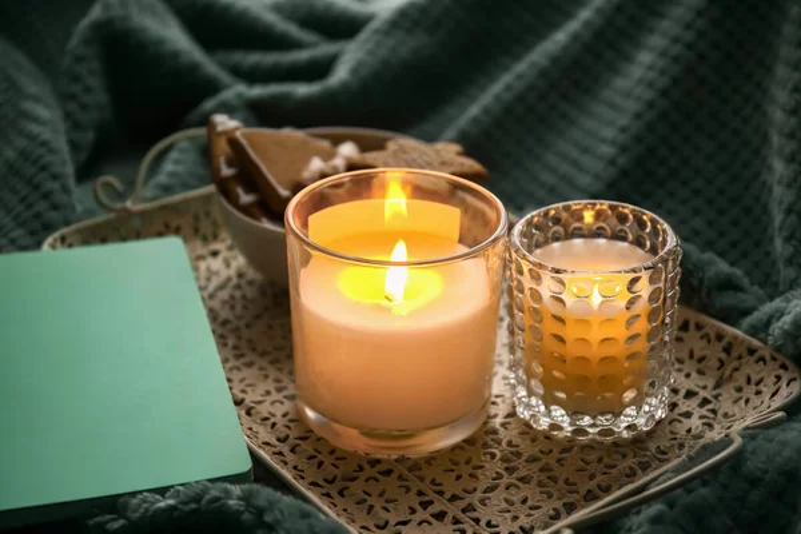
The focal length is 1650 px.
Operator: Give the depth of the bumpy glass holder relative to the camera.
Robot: Roughly 61.1 cm.
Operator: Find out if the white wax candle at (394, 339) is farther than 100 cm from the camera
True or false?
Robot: False.
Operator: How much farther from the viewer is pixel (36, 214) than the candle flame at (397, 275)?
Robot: Roughly 20.6 cm.
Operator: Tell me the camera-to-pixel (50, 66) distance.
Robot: Roughly 93.0 cm.
